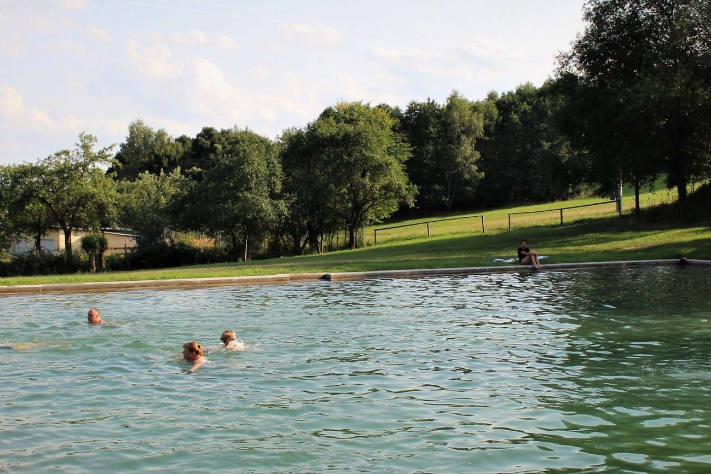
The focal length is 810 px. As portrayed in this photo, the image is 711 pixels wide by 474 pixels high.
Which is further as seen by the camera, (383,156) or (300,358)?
(383,156)

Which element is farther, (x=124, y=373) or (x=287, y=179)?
(x=287, y=179)

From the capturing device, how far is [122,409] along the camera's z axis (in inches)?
403

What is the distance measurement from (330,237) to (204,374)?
134 feet

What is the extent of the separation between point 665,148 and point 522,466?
32785mm

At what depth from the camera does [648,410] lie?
9684 millimetres

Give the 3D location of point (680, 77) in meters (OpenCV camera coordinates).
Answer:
(13.41, -6.59, 34.43)

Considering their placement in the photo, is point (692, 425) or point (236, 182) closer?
point (692, 425)

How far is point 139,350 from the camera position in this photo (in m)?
14.3

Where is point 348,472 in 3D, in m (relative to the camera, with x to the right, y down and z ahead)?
(-0.07, 2.26, 7.68)

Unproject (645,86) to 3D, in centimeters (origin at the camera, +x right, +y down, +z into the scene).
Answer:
(1218, -633, 3492)

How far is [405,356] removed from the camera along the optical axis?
43.5 feet

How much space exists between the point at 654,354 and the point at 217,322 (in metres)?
8.94

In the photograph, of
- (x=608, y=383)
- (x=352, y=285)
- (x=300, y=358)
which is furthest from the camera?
(x=352, y=285)

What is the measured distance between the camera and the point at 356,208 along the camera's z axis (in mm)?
51233

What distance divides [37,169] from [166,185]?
12.2 m

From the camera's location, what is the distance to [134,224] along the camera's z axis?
50.3m

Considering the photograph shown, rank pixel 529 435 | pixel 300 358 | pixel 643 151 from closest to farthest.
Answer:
pixel 529 435 < pixel 300 358 < pixel 643 151

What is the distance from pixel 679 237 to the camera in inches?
1317

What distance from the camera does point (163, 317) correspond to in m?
18.4

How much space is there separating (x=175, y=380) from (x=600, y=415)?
6101 mm

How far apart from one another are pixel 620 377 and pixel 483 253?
2452 cm

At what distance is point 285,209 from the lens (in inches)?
1948
